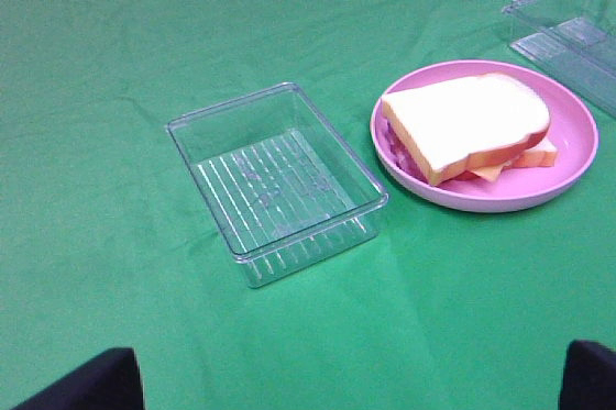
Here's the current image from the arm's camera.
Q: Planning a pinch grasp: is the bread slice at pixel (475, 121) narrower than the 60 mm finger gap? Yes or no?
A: No
